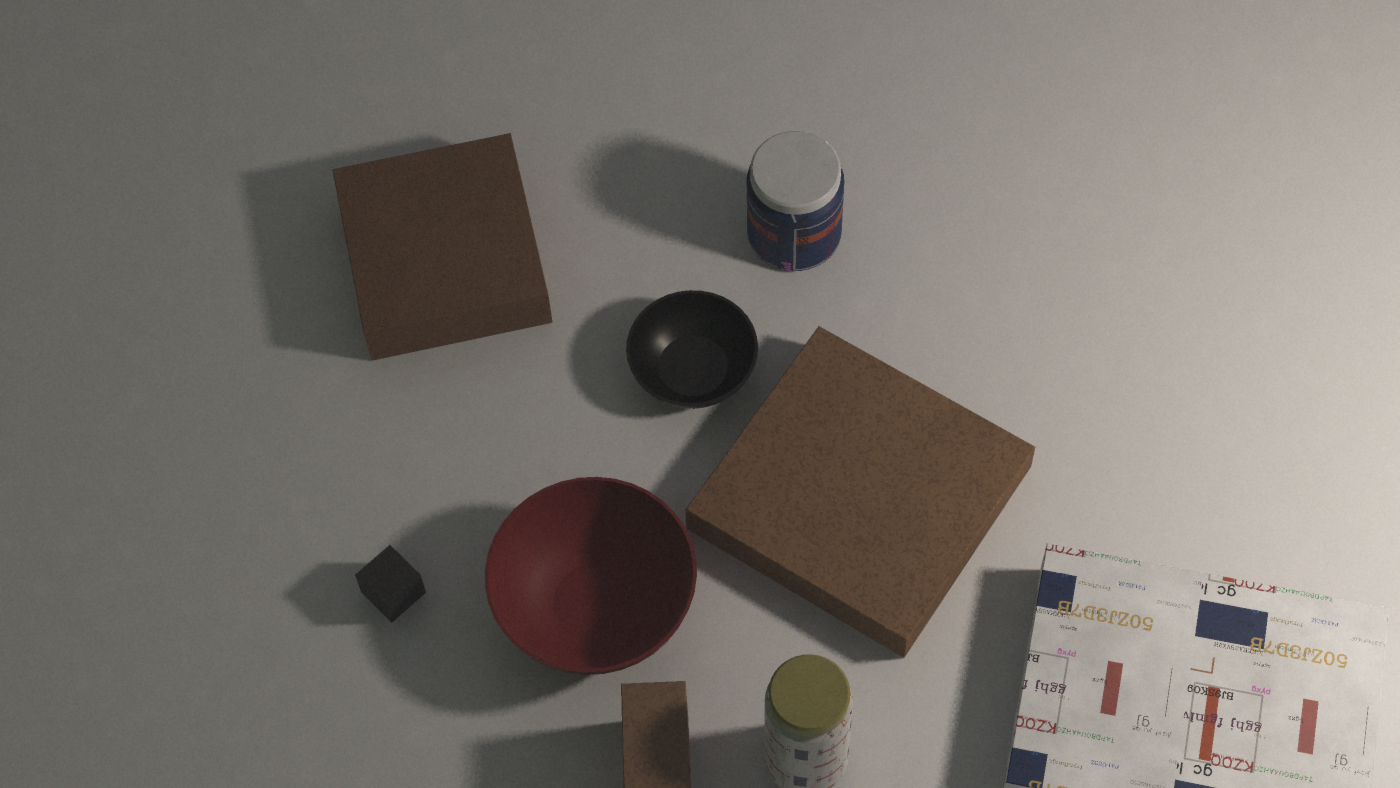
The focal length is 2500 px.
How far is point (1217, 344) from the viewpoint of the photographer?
84.88 inches

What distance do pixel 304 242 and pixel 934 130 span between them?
0.574 metres

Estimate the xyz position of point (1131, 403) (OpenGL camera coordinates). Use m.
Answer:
(0.367, -0.008, -2.131)

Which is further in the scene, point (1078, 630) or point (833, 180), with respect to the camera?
point (833, 180)

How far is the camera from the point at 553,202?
88.08 inches

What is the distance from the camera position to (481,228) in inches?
85.30

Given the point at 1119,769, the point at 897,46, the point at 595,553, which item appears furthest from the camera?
the point at 897,46

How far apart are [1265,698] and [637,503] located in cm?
52.2

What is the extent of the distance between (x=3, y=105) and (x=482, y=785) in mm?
804

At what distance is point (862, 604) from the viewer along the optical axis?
6.592 ft

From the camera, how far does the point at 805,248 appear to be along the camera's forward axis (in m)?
2.160

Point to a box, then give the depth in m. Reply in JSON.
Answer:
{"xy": [441, 246], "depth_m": 2.159}

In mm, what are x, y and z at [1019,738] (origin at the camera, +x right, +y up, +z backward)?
(247, -267, -1939)

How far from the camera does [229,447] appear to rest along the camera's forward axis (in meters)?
2.131

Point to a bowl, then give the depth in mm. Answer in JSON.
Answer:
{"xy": [590, 575], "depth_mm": 2064}

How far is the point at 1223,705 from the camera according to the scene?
194.7 centimetres

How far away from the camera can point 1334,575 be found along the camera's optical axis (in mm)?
2054

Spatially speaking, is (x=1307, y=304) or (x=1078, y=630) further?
(x=1307, y=304)

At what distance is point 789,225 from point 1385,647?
0.597m
